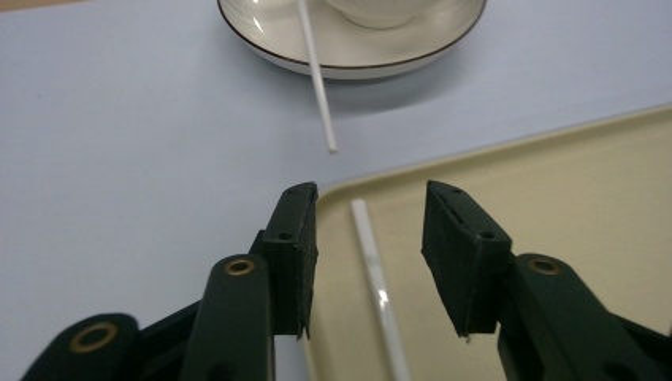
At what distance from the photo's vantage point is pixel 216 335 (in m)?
0.053

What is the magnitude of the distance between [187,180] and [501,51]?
0.225m

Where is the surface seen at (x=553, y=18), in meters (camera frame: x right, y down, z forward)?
(0.166, -0.131, 0.260)

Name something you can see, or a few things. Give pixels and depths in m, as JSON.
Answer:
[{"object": "white chopstick", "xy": [373, 273], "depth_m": 0.158}]

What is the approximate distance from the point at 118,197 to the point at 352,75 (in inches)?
5.77

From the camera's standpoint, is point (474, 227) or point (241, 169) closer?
point (474, 227)

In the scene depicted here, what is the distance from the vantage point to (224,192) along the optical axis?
185mm

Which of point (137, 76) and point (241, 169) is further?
point (137, 76)

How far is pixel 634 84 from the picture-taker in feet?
0.734

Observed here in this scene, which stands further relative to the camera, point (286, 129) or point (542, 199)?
point (286, 129)

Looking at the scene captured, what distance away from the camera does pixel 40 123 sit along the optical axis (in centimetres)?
21.1

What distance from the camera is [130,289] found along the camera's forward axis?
0.159 m

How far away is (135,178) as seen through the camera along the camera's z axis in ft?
0.625

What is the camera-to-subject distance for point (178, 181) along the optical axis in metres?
0.189

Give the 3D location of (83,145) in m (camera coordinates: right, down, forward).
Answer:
(-0.150, -0.027, 0.203)

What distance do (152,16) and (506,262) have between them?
304mm

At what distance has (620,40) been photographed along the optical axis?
0.246 meters

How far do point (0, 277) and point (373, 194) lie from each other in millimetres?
183
